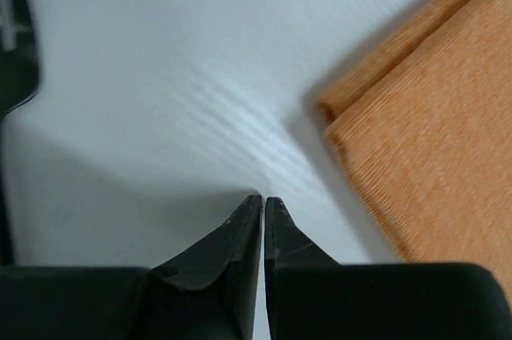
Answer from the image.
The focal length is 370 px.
**Question:** Does the end effector have to travel left to line up with the dark fork at (7, 77)?
**Answer:** yes

**Question:** how far is the dark fork at (7, 77) in front of gripper along the direction its pointing
Report lengths in millimetres.
**Answer:** Along the tool axis, the dark fork at (7, 77) sits beyond the tool tip by 5 mm.

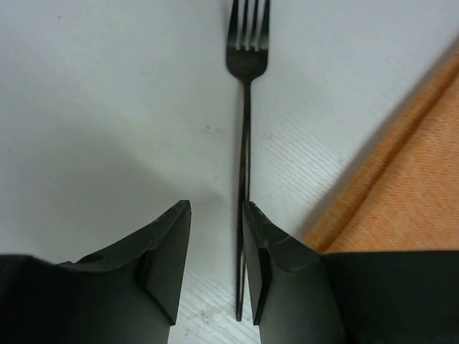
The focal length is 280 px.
**Question:** Does the end effector have to travel left to line up with the fork at (247, 64)?
**Answer:** no

**Question:** how far is the fork at (247, 64) in front of gripper along the direction its pointing
Report lengths in millimetres.
**Answer:** Along the tool axis, the fork at (247, 64) sits beyond the tool tip by 80 mm.

